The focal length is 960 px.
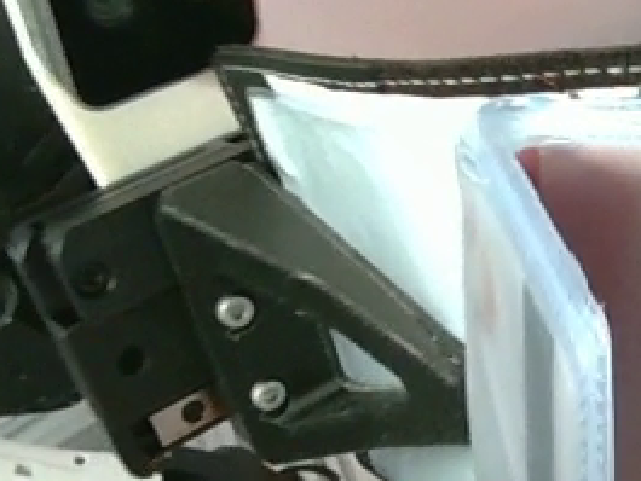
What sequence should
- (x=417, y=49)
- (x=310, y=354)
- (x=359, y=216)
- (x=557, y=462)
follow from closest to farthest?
1. (x=557, y=462)
2. (x=359, y=216)
3. (x=310, y=354)
4. (x=417, y=49)

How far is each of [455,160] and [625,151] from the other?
2.5cm

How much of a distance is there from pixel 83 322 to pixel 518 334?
123 mm

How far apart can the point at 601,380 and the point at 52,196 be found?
0.21 meters

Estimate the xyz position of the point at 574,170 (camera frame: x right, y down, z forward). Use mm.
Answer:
(31, -9, 116)

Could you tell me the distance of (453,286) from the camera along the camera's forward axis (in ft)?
0.49

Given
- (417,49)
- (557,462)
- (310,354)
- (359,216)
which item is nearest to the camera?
(557,462)

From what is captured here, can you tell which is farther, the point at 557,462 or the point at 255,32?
the point at 255,32

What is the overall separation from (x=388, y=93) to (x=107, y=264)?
8.0 centimetres

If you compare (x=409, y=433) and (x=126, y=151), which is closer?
(x=409, y=433)

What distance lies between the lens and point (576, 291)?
92 mm

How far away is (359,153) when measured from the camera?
16.0cm

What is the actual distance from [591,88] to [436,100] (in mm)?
25

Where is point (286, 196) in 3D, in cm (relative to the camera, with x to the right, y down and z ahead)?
(-0.6, -0.8, 18.9)

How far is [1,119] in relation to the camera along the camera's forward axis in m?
0.26

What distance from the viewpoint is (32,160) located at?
0.879ft

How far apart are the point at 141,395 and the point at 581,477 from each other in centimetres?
14.7

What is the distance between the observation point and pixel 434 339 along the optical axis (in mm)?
156

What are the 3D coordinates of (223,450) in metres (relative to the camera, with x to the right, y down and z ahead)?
(-0.051, 0.112, 0.508)

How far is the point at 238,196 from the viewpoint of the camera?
0.630ft

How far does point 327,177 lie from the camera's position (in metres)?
0.17

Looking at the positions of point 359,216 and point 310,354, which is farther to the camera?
point 310,354

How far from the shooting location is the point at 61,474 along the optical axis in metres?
0.48
